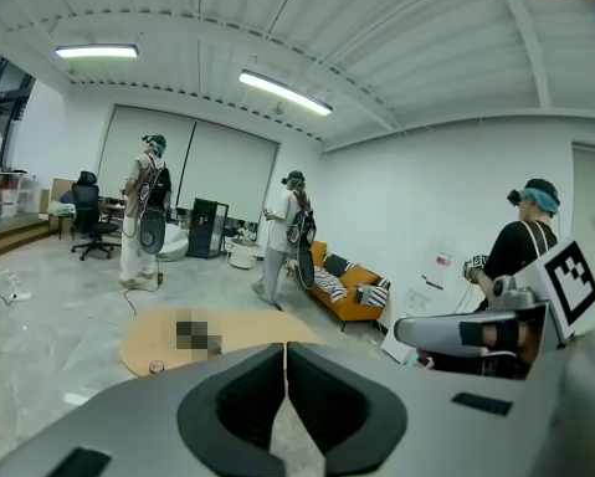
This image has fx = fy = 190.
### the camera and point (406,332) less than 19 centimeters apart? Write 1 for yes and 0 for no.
1

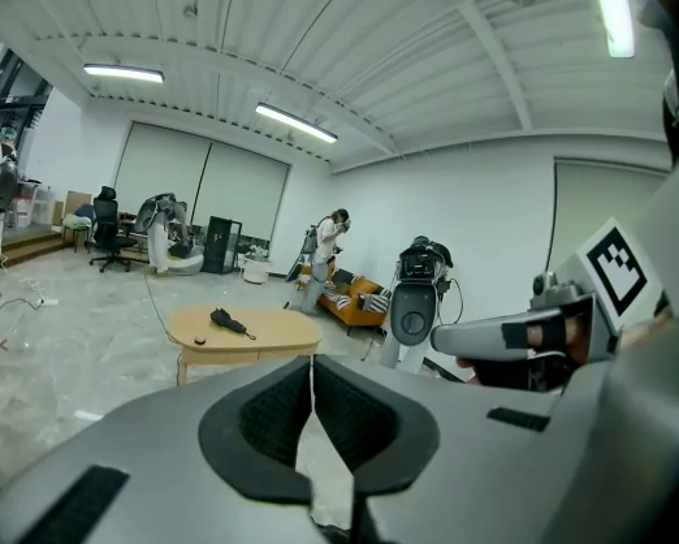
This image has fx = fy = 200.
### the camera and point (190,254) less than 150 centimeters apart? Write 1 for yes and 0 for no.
0

